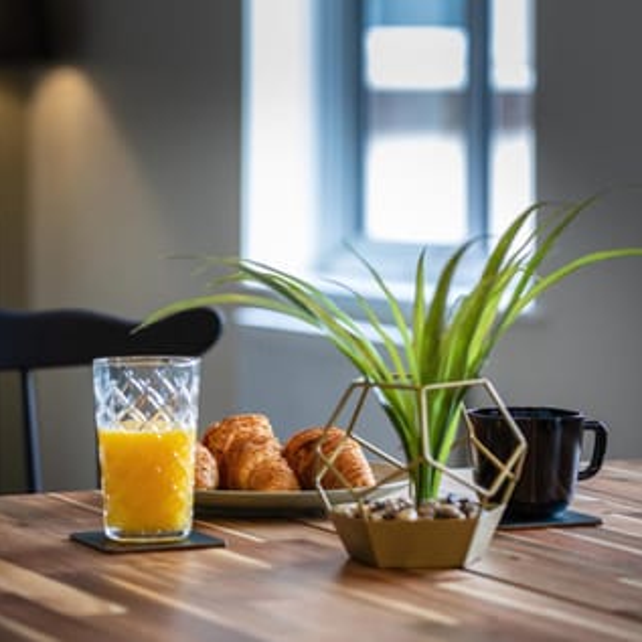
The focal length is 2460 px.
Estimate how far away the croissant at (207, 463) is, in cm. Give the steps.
Edge pixels: (201, 443), (201, 490)
True span ≈ 3.6 cm
Span in the image = 490 − 443 = 47 px
Depth = focal length × true span ÷ span in the image = 2460 × 3.6 ÷ 47 = 188.4 cm
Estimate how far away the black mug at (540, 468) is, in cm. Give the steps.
Edge pixels: (475, 463), (603, 463)
True span ≈ 9.5 cm
Span in the image = 603 − 475 = 128 px
Depth = focal length × true span ÷ span in the image = 2460 × 9.5 ÷ 128 = 182.6 cm
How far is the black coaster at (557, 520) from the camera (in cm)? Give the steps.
Edge pixels: (500, 524), (602, 519)
True span ≈ 7.5 cm
Span in the image = √((602 − 500)² + (524 − 519)²) = 102 px
Depth = focal length × true span ÷ span in the image = 2460 × 7.5 ÷ 102 = 180.9 cm
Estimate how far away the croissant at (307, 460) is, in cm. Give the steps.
Edge pixels: (285, 458), (367, 459)
True span ≈ 6.3 cm
Span in the image = √((367 − 285)² + (459 − 458)²) = 82 px
Depth = focal length × true span ÷ span in the image = 2460 × 6.3 ÷ 82 = 189.0 cm
